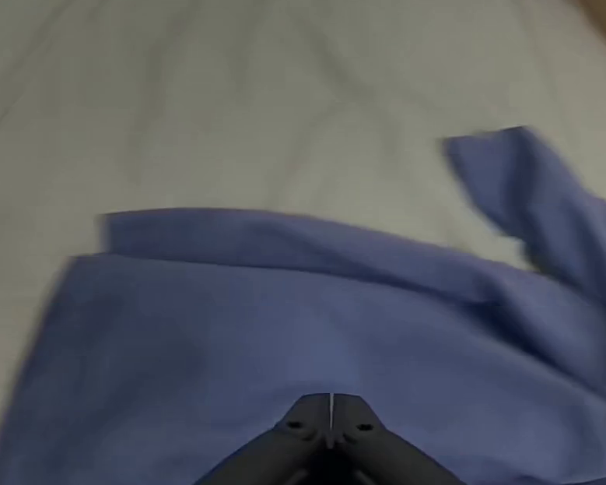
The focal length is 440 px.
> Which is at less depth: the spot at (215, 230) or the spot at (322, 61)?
The spot at (215, 230) is nearer.
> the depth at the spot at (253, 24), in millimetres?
Depth: 344 mm.
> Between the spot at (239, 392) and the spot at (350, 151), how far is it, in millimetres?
I get 178 mm.
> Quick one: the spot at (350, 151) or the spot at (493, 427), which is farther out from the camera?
The spot at (350, 151), I'd say.
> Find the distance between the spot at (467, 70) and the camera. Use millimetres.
That's 409 mm.
